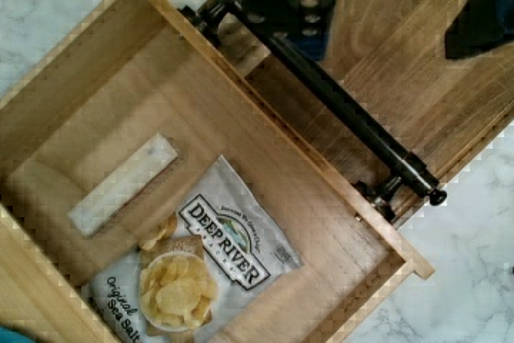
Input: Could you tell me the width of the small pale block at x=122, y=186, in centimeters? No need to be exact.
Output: Around 3 cm, I'd say.
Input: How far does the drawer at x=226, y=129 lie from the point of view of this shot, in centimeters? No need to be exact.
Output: 45 cm, roughly.
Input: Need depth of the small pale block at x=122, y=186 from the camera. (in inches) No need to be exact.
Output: The camera is 16 in from the small pale block at x=122, y=186.
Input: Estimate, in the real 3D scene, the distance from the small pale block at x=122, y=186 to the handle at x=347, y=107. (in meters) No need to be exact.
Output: I get 0.22 m.
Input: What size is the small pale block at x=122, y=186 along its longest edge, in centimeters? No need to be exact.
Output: Somewhere around 12 cm.
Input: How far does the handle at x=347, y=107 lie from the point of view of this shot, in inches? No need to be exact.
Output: The handle at x=347, y=107 sits about 15 in away.
